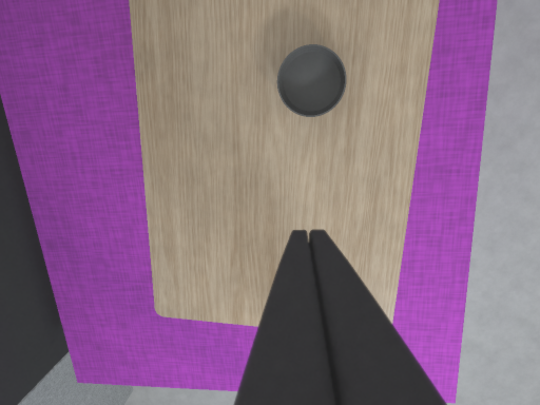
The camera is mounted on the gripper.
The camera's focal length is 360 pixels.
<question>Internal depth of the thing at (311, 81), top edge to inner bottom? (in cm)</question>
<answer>2 centimeters</answer>
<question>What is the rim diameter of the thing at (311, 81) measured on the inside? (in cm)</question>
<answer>7 centimeters</answer>
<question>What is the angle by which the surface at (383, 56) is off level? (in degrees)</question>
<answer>0°</answer>
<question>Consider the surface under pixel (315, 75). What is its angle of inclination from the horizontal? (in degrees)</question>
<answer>0°</answer>
